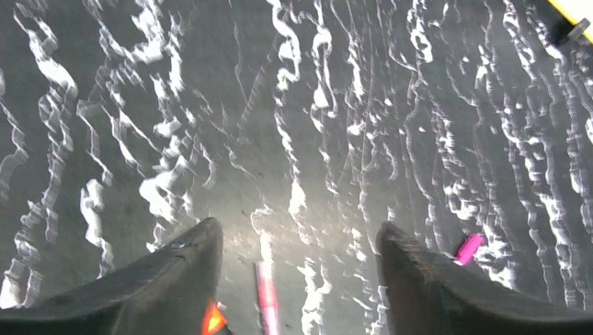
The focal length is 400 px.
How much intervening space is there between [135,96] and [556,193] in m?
0.489

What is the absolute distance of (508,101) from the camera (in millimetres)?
496

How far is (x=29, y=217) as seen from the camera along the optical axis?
1.027 feet

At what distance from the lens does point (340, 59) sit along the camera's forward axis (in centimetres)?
43.9

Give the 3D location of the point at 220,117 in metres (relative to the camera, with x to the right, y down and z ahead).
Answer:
(-0.072, -0.048, 0.380)

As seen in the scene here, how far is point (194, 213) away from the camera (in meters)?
0.350

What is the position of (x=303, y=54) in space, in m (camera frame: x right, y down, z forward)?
(0.008, -0.120, 0.427)

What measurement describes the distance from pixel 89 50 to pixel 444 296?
14.96 inches

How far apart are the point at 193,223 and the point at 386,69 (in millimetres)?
272

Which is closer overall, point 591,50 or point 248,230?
point 248,230

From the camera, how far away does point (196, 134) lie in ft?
1.212

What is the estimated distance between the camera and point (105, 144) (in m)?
0.344

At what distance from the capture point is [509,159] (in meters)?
0.471

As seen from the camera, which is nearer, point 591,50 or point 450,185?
point 450,185

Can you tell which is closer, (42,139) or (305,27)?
(42,139)

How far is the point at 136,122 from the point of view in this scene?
1.171 ft

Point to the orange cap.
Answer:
[213,321]

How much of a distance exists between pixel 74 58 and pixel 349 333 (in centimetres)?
35.1
